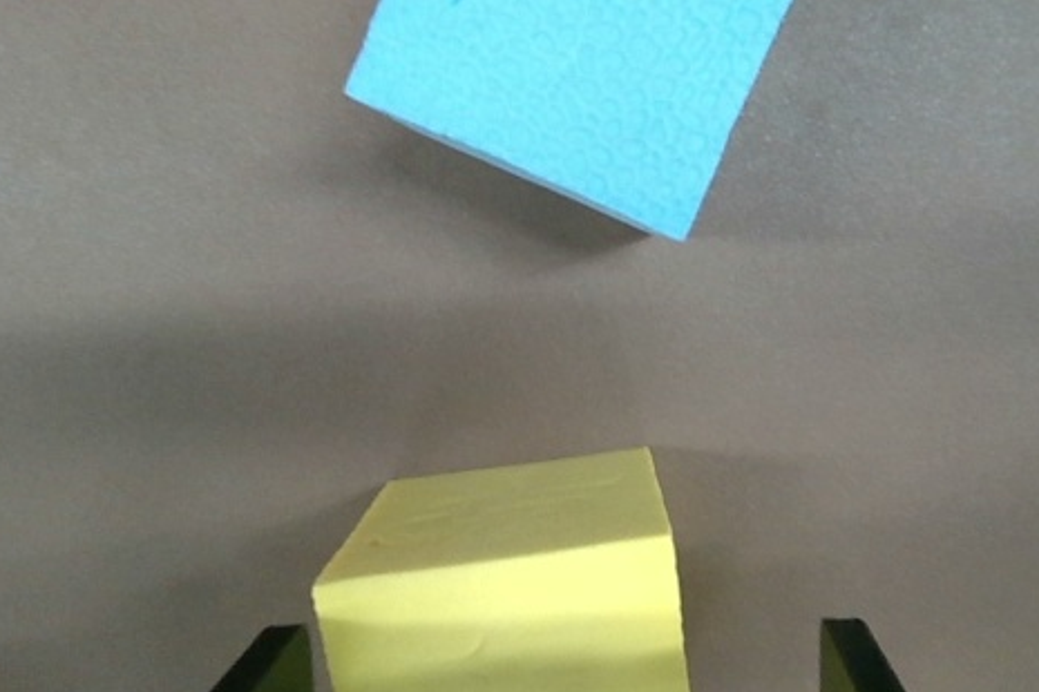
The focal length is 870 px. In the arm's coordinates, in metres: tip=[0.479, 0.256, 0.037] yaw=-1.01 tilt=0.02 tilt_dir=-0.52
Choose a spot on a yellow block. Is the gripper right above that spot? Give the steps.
Yellow block: at (512, 679)
Going straight down, the gripper lands at: (567, 637)
Gap right in the image ≈ -0.008 m
Gap up in the image ≈ 0.003 m
Image right, in the arm's axes = (cos(yaw), sin(yaw)) = (cos(-1.01), sin(-1.01)) = (0.532, -0.847)
Image up, in the arm's axes = (-sin(yaw), cos(yaw)) = (0.847, 0.532)
Move = gap right · image right + gap up · image up = -0.008 · (0.532, -0.847) + 0.003 · (0.847, 0.532) = (-0.002, 0.008) m
New position = tip + move = (0.479, 0.256) + (-0.002, 0.008) = (0.477, 0.264) m
Length of the move = √((-0.002)² + 0.008²) = 0.008 m
Lined up (within 0.02 m)? 0.008 < 0.02, so yes
